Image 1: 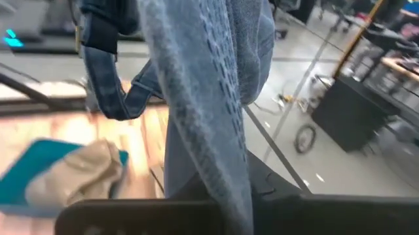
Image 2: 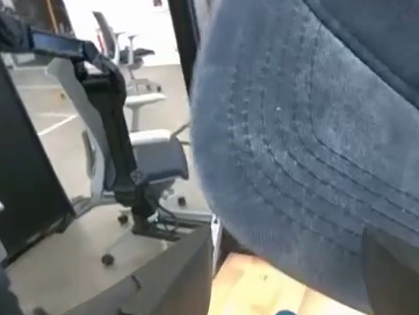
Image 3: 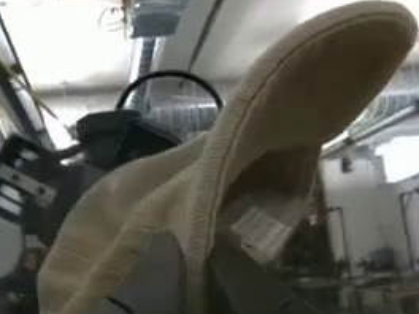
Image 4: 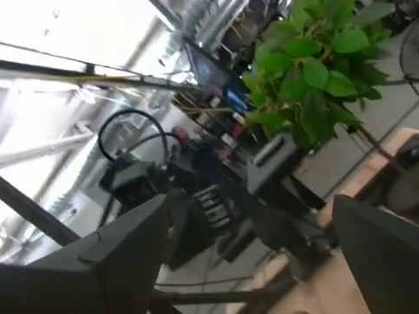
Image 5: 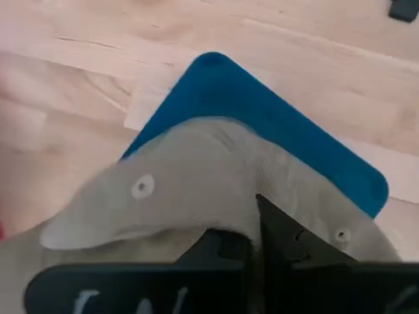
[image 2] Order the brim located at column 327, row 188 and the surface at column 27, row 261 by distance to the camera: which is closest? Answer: The brim located at column 327, row 188 is closest.
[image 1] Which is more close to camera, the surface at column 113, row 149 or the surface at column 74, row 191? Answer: The surface at column 74, row 191.
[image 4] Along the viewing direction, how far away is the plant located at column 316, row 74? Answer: 0.31 m, roughly.
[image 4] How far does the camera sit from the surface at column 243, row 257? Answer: It's roughly 1.07 m from the lens.
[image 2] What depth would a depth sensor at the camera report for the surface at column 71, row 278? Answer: 2.24 m or so.
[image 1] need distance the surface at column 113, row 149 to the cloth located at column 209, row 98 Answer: Best guess: 0.53 m.
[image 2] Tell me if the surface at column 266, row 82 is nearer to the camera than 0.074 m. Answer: No.
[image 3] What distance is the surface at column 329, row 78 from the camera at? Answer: Its depth is about 0.12 m.
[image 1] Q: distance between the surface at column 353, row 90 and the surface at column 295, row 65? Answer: The distance is about 1.81 m.
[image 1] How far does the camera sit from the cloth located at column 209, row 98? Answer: The cloth located at column 209, row 98 sits about 0.07 m away.
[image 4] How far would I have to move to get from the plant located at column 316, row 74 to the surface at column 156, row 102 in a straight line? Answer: It's about 4.63 m.
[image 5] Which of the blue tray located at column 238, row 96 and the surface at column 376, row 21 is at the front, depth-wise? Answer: Looks like the blue tray located at column 238, row 96.
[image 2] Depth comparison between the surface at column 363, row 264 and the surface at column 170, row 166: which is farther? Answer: My answer is the surface at column 170, row 166.
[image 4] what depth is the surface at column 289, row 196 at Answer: 0.98 m.
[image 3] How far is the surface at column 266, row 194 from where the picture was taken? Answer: The surface at column 266, row 194 sits about 0.15 m away.
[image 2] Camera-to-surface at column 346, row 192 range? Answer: 0.11 m or so.
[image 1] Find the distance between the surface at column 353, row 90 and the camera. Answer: 2.20 m, roughly.
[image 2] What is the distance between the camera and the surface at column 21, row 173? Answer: About 2.50 m from the camera.
